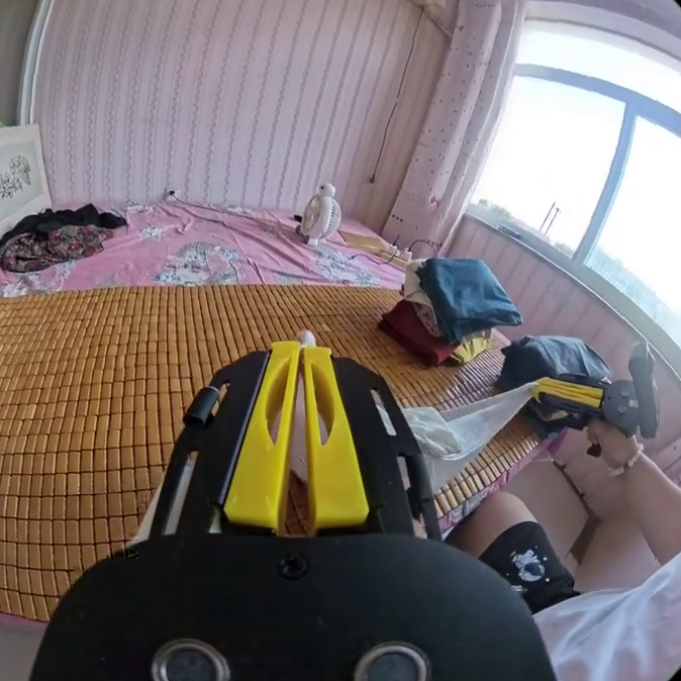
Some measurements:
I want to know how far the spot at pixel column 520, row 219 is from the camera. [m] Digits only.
1.913
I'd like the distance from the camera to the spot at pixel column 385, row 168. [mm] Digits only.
2301
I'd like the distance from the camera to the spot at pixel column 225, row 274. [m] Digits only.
1.078
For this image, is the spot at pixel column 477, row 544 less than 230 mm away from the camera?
No.
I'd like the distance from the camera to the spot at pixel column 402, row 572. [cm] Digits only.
4.6
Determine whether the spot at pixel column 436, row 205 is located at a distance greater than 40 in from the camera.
Yes.
